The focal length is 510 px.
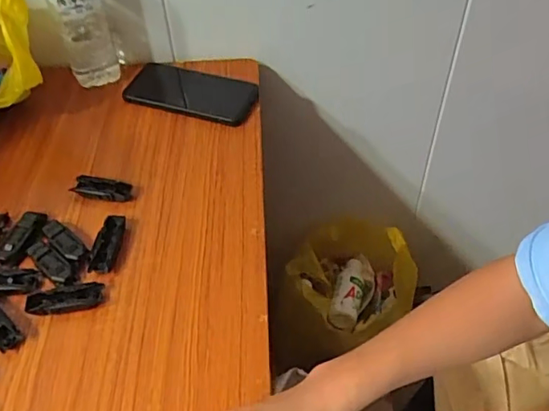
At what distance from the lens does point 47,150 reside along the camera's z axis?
62.2 centimetres

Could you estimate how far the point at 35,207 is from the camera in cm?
55.5

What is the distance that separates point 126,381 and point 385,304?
0.70 meters

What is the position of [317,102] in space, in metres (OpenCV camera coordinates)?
(0.067, -0.161, 0.803)

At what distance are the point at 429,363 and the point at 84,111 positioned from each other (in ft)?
1.73

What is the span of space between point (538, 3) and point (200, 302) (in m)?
0.60

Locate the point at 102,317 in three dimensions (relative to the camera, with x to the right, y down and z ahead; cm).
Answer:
(-15.6, 10.1, 46.6)

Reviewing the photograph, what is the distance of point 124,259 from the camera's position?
1.644 feet

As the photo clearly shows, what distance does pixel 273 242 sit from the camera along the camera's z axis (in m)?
0.97

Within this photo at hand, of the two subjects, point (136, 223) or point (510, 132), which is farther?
point (510, 132)

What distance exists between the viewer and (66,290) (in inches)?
18.54

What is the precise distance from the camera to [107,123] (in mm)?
646

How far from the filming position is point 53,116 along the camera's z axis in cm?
66.4

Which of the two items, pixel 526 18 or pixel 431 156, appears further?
pixel 431 156

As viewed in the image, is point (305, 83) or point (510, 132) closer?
point (305, 83)

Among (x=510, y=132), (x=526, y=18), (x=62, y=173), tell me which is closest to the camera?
(x=62, y=173)

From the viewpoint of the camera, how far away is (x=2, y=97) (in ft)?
1.91

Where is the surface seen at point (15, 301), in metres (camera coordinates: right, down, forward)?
(-0.240, 0.089, 0.476)

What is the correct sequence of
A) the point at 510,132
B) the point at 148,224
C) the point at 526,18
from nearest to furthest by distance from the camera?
1. the point at 148,224
2. the point at 526,18
3. the point at 510,132

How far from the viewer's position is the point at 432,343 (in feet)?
1.26

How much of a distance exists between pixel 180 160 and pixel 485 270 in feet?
1.15

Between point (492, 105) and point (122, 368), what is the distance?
662 mm

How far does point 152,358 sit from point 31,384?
99 mm
